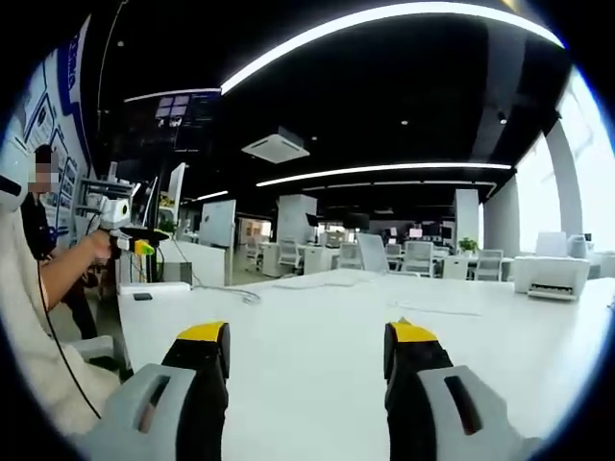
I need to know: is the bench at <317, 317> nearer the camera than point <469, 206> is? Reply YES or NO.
YES

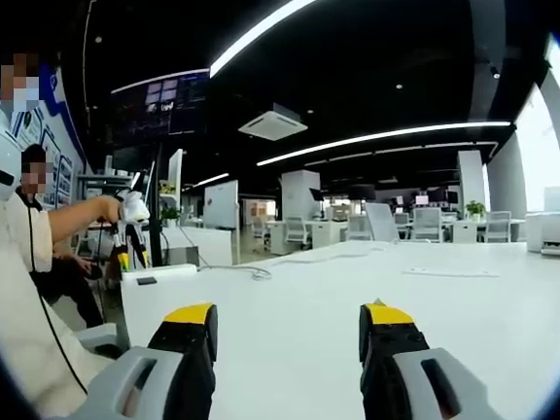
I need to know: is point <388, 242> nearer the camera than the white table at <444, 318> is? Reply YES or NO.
NO

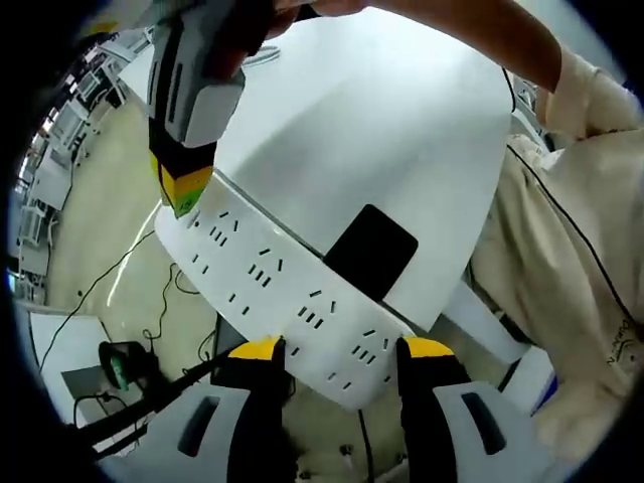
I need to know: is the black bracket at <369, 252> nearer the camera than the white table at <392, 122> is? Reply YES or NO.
YES

